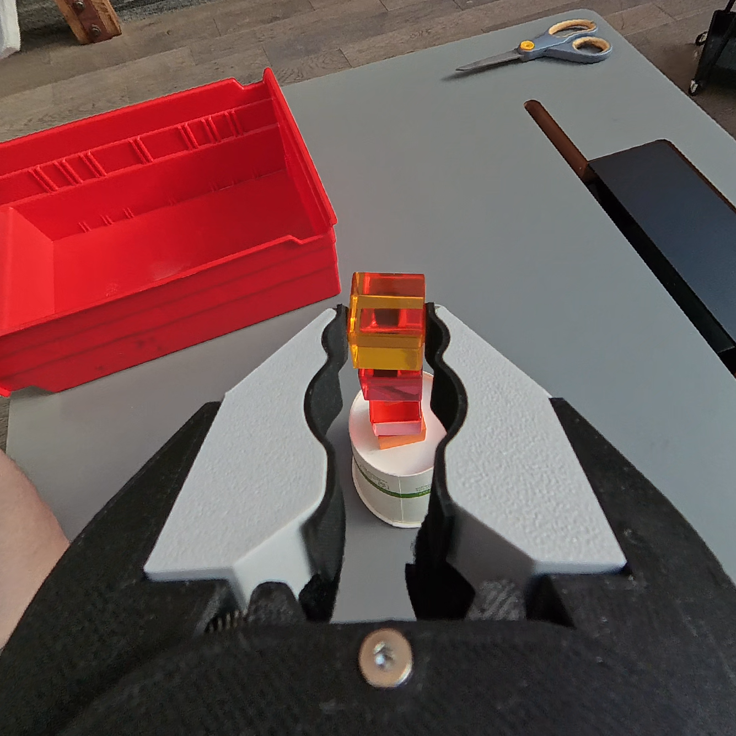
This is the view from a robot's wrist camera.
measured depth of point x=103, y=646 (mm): 59
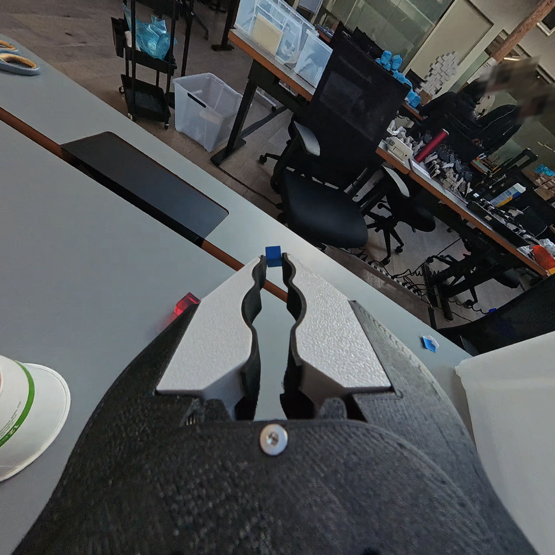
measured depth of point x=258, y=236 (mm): 455
